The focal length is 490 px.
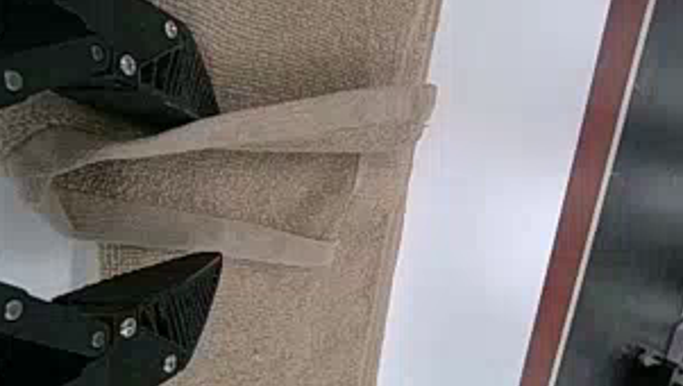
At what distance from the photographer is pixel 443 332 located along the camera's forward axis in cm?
39.6

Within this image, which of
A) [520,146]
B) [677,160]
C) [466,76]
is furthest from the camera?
[677,160]

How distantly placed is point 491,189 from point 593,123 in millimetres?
2429

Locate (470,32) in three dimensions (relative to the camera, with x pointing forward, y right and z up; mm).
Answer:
(327, 88, 109)

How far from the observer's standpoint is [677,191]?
387.9 centimetres

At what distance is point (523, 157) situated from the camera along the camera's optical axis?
1.330 feet

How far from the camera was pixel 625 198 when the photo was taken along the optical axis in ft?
9.981

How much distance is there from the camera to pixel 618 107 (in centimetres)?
261.5

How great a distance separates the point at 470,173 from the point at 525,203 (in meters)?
0.091

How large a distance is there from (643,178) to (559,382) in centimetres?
150.0

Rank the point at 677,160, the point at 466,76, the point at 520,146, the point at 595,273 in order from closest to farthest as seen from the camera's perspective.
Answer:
the point at 466,76 → the point at 520,146 → the point at 595,273 → the point at 677,160

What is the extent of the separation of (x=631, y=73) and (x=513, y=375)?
8.936ft

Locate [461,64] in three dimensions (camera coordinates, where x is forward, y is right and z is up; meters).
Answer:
(0.330, 0.082, 0.088)

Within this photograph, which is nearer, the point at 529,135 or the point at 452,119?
the point at 452,119

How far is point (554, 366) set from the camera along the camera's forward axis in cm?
292.6

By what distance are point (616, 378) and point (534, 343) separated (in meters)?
1.994

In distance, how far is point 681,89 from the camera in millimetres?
3299

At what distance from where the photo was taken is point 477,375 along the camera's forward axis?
449mm

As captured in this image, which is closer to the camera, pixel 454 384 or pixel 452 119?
pixel 452 119

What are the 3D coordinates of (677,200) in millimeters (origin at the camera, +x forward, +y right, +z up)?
(3946, 2891, -69)

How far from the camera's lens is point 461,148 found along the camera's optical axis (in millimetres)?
352

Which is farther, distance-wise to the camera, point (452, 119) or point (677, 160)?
point (677, 160)

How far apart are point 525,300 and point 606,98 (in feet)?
8.033
